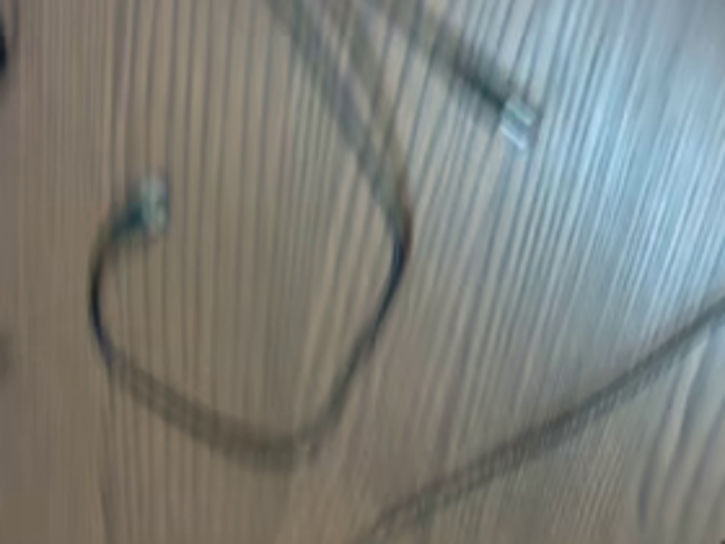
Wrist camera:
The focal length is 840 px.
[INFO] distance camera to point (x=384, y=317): 379 millimeters
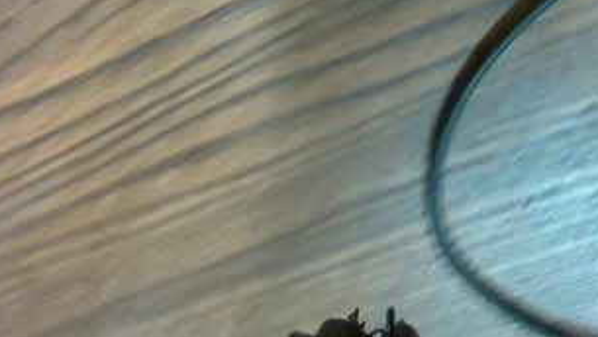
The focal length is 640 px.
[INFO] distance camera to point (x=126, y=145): 181 millimeters
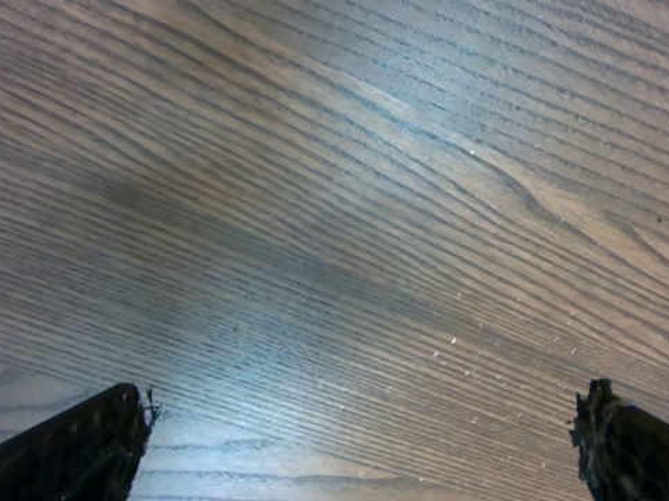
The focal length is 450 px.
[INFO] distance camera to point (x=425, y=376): 216 millimeters
